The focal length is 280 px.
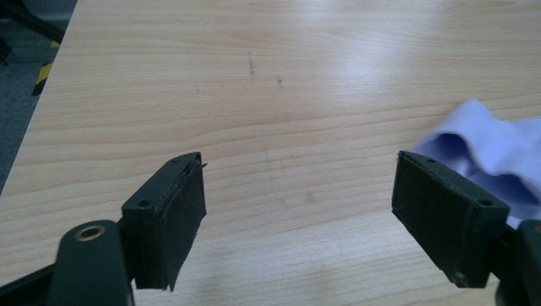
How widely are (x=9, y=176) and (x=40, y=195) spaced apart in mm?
24

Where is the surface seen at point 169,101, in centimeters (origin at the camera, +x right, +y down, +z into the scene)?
(-7.2, -3.7, 19.6)

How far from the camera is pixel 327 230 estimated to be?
5.95 inches

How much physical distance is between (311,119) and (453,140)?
3.52 inches

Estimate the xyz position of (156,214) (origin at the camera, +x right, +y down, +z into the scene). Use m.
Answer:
(-0.027, 0.014, 0.065)

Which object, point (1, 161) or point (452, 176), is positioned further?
point (1, 161)

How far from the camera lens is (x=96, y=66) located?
8.28 inches

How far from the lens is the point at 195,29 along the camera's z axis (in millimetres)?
247

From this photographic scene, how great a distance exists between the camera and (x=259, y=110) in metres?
0.20

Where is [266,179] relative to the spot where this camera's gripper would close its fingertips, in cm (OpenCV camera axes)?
(-1.2, 0.8, 5.3)

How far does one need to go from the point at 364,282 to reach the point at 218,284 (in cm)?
7.2

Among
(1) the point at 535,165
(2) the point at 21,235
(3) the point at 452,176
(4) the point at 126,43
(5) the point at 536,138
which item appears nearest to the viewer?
(3) the point at 452,176

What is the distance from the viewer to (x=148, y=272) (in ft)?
0.22

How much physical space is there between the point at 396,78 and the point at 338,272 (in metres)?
0.17

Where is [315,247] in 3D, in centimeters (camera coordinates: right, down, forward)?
(2.4, 5.0, 14.5)

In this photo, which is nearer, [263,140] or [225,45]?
[263,140]

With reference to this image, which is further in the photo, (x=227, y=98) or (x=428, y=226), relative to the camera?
(x=227, y=98)

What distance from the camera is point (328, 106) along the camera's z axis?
0.675 feet

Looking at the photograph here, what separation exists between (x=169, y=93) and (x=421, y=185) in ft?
0.57

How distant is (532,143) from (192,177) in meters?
0.22

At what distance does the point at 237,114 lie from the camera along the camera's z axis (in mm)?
194

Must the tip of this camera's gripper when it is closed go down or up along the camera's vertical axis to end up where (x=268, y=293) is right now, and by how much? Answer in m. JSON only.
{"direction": "down", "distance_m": 0.059}

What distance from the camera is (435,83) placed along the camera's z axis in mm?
232

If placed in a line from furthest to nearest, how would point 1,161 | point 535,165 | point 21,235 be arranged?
1. point 1,161
2. point 535,165
3. point 21,235

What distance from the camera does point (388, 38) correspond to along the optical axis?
26.5 cm

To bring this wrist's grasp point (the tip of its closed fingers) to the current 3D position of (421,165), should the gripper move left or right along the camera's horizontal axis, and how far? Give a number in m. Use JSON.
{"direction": "right", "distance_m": 0.038}

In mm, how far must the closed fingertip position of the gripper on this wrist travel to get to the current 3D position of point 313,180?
58
